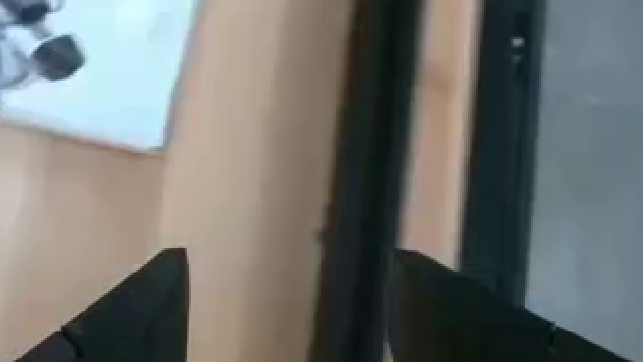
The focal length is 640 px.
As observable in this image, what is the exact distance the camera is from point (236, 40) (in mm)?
209

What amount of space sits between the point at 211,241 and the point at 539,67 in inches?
19.93

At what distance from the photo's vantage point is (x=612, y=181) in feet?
3.953

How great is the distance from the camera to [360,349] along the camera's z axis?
0.189m

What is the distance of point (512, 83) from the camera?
0.618m

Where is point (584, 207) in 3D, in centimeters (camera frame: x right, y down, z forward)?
(45.5, 4.6, 118.8)

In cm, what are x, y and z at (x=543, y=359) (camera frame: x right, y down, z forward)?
(2.3, 1.9, 7.2)

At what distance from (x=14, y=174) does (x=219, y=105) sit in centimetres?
6.9

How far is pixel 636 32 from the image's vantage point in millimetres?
1251

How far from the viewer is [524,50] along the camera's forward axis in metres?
0.627

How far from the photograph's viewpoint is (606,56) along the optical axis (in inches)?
48.53

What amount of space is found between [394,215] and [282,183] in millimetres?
37

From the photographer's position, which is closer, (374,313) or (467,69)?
(374,313)

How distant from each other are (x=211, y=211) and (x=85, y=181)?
0.041m

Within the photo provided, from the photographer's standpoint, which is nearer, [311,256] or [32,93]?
[32,93]

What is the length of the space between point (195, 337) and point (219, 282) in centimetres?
1.8

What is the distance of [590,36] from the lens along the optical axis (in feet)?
4.040

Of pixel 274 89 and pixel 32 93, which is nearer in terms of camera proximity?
pixel 32 93

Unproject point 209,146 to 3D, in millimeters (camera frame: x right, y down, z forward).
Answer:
(-37, -11, 204)

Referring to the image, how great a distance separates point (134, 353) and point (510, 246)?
0.566 metres

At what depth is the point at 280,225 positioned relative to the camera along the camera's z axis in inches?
8.08
